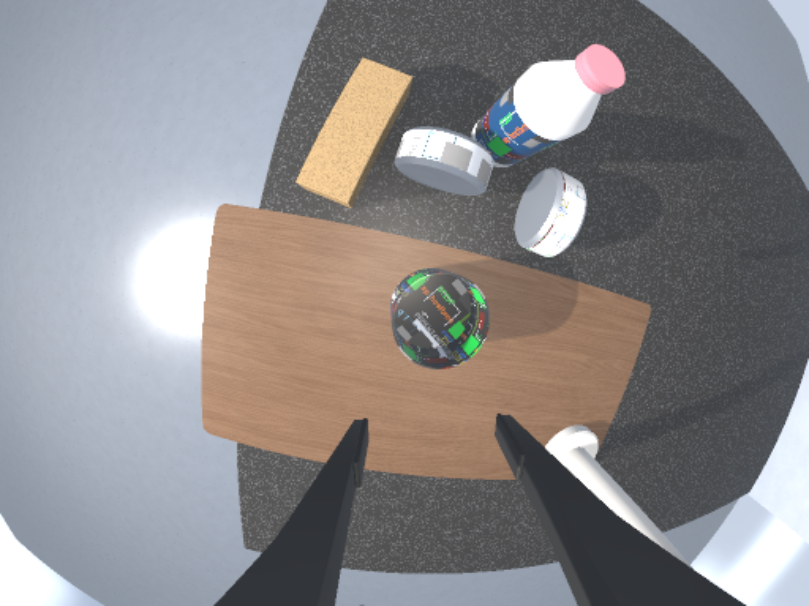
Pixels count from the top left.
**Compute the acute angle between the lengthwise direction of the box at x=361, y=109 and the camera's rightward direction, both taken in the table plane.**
65°

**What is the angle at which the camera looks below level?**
78°

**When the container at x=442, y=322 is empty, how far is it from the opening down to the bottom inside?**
5.2 cm

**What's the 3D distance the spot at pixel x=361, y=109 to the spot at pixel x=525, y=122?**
14.1 cm

